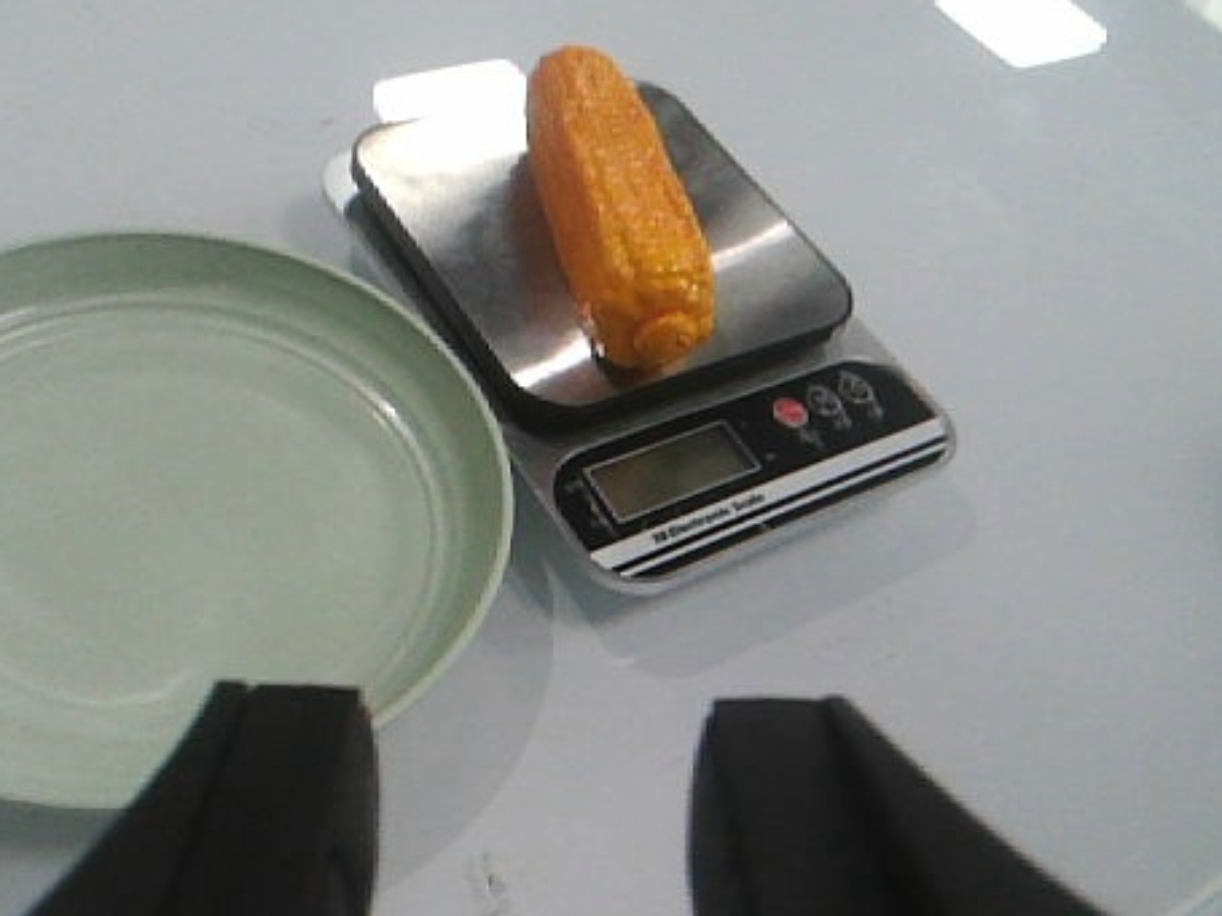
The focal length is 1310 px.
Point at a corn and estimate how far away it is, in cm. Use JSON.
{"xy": [616, 205], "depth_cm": 39.5}
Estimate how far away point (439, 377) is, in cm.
40.7
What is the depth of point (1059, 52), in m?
0.664
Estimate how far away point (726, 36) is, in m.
0.618
